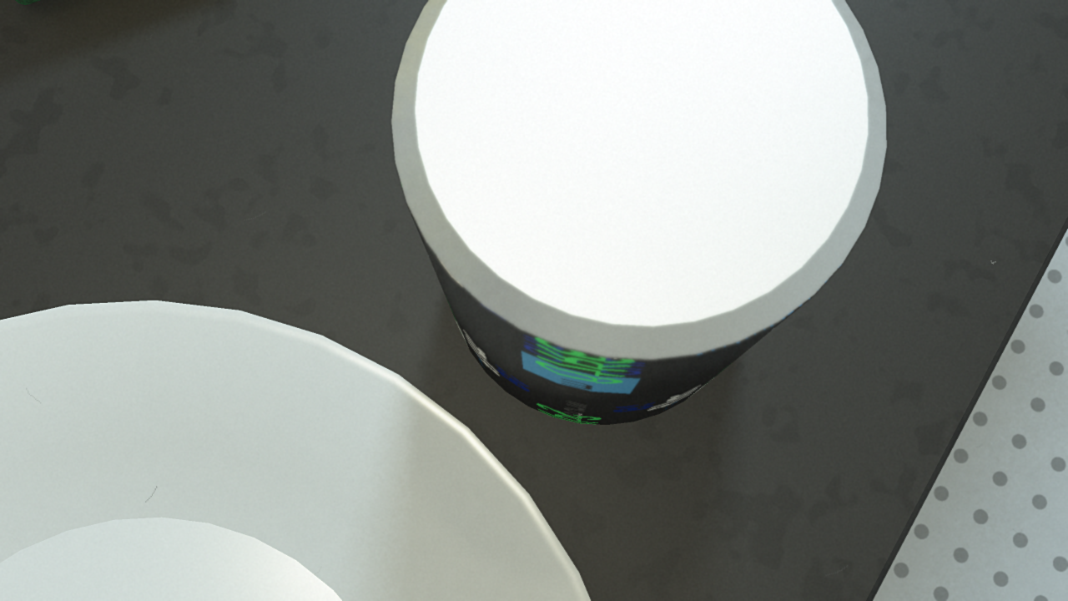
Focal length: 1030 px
Input: Checking: how far is the spot at x=449, y=290 from my camera right now?
A. 35 centimetres B. 17 centimetres
Output: B
Input: What's the z-distance of the can at x=633, y=183 from the camera?
A. 50 centimetres B. 27 centimetres C. 93 centimetres D. 15 centimetres
Output: D
Input: From where this photo was taken, how far away is the spot at x=647, y=285?
A. 14 centimetres B. 24 centimetres C. 5 centimetres D. 9 centimetres
Output: A
